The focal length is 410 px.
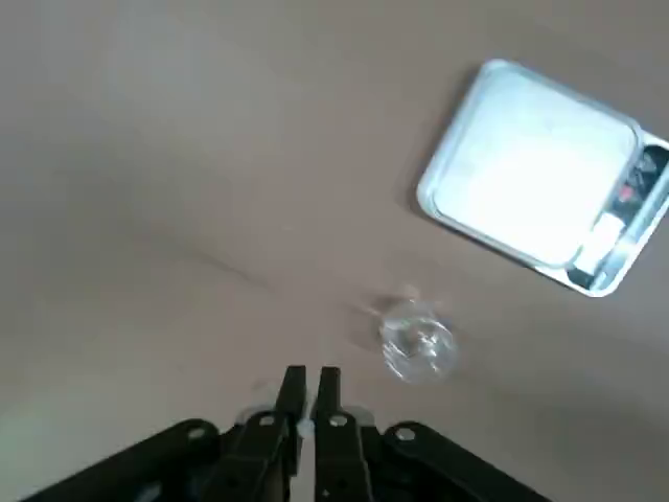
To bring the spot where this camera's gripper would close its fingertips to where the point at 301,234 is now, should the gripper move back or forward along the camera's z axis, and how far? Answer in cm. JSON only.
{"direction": "forward", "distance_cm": 24.7}

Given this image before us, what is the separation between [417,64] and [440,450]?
360 mm

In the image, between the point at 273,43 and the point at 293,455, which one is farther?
the point at 273,43

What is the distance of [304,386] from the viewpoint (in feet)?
0.46

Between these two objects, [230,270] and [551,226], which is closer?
[551,226]

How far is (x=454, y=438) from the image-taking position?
0.42 m

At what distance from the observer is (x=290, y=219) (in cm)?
40.2

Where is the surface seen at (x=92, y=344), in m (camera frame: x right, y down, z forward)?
(-0.265, 0.095, 0.437)

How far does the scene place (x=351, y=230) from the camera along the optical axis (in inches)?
15.73

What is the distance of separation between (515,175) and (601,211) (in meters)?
0.08

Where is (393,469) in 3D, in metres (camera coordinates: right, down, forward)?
(0.014, 0.052, 0.100)

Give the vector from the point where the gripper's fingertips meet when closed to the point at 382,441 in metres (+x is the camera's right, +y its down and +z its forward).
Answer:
(0.020, -0.002, -0.049)

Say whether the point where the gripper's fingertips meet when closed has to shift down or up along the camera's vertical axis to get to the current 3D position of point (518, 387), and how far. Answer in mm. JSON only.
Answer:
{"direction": "down", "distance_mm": 83}

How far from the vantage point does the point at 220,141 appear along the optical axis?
1.298 ft

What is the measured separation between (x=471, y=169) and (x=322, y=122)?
145 millimetres

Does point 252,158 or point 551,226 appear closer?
point 551,226

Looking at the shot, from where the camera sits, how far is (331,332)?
41.6 centimetres

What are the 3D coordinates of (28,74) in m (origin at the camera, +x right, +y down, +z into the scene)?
(-0.305, -0.180, 0.399)

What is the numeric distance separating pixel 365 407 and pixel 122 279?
288 mm

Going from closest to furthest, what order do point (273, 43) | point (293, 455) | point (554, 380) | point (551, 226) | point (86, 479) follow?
point (86, 479) → point (293, 455) → point (551, 226) → point (273, 43) → point (554, 380)

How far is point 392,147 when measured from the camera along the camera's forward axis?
15.17 inches

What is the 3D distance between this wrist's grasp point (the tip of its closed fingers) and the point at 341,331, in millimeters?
261

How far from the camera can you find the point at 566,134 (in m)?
0.34

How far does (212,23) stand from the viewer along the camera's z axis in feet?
1.25

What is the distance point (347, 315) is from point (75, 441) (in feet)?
1.13

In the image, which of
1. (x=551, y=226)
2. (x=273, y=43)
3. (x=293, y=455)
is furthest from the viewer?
(x=273, y=43)

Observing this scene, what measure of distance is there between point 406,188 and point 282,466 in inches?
12.46
